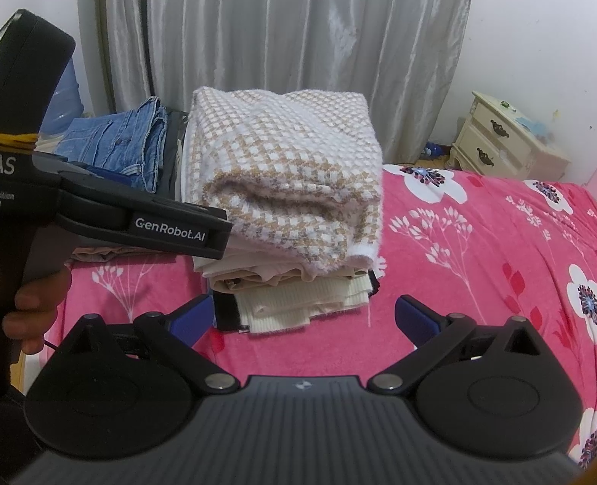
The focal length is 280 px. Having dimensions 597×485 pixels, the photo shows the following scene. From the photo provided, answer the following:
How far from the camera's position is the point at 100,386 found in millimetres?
50

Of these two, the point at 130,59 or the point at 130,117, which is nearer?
the point at 130,117

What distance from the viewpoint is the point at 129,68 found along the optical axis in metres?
0.798

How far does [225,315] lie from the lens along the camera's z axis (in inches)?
11.85

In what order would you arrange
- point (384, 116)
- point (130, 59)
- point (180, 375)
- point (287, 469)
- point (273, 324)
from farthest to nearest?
point (384, 116) > point (130, 59) > point (273, 324) > point (180, 375) > point (287, 469)

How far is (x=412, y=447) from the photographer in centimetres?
3.9

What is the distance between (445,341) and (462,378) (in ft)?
0.062

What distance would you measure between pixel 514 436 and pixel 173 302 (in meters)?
0.332

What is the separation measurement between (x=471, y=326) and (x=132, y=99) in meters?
1.251

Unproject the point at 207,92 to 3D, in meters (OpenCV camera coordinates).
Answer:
(-0.096, -0.157, 0.257)

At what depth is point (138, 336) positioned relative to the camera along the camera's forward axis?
0.077 m

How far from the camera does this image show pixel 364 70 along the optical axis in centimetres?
99.2

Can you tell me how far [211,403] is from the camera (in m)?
0.052

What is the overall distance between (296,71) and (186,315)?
108.2cm

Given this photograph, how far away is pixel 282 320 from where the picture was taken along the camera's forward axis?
298 mm

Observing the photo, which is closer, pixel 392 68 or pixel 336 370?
pixel 336 370

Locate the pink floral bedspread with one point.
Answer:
(489, 255)

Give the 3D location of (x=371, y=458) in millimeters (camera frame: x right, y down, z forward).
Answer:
(13, 38, 39)
